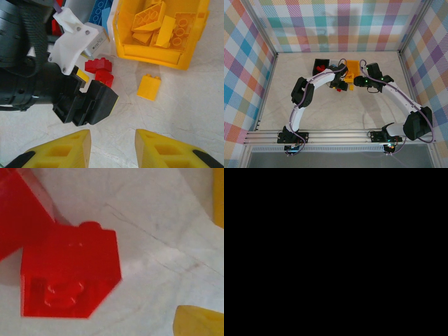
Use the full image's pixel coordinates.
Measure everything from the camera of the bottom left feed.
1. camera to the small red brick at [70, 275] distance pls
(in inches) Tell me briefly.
Estimated at 2.9 in.
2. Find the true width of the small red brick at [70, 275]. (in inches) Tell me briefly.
I'd estimate 1.2 in.
